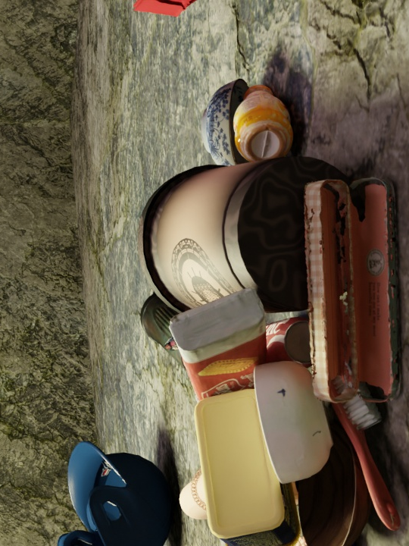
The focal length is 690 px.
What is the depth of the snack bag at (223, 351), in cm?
64.9
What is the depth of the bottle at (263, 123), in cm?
76.7
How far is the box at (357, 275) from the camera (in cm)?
56.8
